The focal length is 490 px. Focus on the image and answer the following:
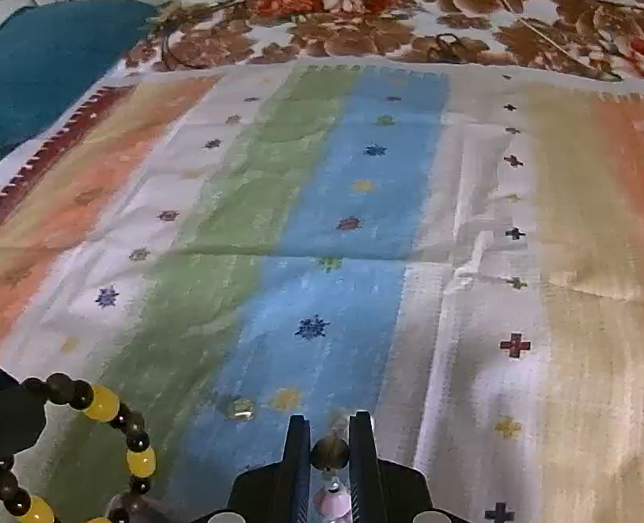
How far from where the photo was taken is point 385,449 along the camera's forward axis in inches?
10.63

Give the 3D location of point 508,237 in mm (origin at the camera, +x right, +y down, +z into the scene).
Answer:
(151, -22, 377)

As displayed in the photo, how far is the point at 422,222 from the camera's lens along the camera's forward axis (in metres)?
0.407

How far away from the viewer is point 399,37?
72.5 centimetres

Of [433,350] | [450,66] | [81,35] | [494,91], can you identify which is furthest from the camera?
[81,35]

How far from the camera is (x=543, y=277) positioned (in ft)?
1.116

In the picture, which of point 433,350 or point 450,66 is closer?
point 433,350

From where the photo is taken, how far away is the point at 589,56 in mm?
621

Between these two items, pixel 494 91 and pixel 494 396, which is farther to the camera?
pixel 494 91

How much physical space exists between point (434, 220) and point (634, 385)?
0.213m

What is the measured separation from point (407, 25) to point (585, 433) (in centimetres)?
70.7

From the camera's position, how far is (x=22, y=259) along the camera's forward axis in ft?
1.515

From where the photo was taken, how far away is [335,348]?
1.085ft

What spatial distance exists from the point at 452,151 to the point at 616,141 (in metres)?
0.205

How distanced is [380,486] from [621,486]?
231 mm

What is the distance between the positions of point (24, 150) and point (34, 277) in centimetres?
36.6

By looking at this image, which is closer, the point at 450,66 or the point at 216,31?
the point at 450,66

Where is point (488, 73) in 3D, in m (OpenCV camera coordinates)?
(0.228, -0.269, 0.619)

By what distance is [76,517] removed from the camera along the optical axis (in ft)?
0.817

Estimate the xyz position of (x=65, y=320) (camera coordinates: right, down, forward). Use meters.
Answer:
(-0.226, 0.046, 0.384)

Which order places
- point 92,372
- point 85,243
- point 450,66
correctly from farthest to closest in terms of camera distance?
1. point 450,66
2. point 85,243
3. point 92,372

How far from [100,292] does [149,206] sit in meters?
0.121

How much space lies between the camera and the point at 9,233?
51.5 cm
